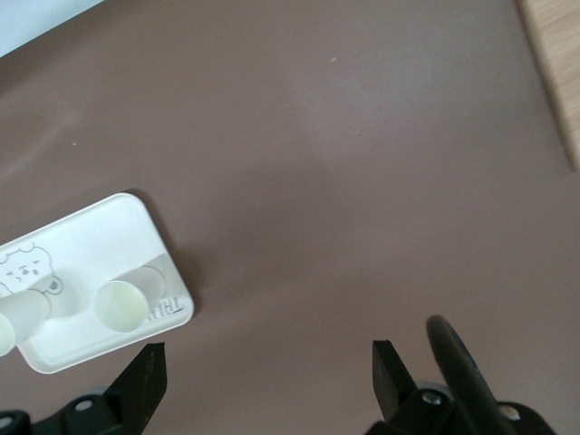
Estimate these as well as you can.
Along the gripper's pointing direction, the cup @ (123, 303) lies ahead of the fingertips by 299 mm.
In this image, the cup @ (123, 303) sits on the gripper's left.
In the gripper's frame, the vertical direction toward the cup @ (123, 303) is down.
